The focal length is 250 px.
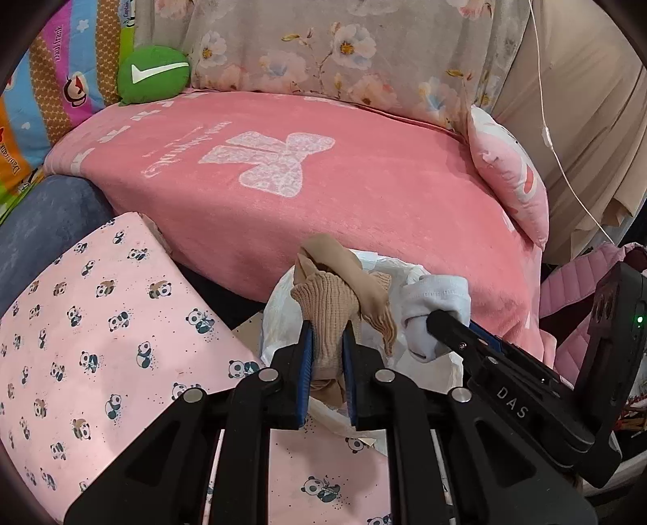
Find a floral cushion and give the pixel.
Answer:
(324, 45)

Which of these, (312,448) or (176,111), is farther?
(176,111)

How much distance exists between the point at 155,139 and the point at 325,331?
0.632 m

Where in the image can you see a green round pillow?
(154, 75)

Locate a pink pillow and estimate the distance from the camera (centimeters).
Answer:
(510, 174), 46.0 centimeters

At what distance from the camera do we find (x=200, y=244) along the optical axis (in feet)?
1.383

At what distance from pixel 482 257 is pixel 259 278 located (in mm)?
396

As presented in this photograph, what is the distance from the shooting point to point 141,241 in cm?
31.2

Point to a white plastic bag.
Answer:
(408, 372)

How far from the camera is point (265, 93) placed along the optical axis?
0.773 meters

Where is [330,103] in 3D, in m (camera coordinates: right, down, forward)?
(0.006, -0.572, 0.747)

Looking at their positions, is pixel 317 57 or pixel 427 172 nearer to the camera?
pixel 427 172

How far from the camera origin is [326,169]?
17.31 inches

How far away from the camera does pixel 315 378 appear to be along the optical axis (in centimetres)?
11.6

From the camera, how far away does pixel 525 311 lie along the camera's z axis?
1.133 ft

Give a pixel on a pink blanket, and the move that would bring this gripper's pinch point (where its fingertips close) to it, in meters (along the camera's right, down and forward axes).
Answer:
(324,174), offset (-0.009, -0.197, 0.295)

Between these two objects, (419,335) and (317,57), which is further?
(317,57)

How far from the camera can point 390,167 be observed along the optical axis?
0.492 m

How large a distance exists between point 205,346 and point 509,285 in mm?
465

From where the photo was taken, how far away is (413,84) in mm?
645

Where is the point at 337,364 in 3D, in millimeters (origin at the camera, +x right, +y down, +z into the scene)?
(4, 49, 116)

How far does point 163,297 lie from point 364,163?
1.426 feet
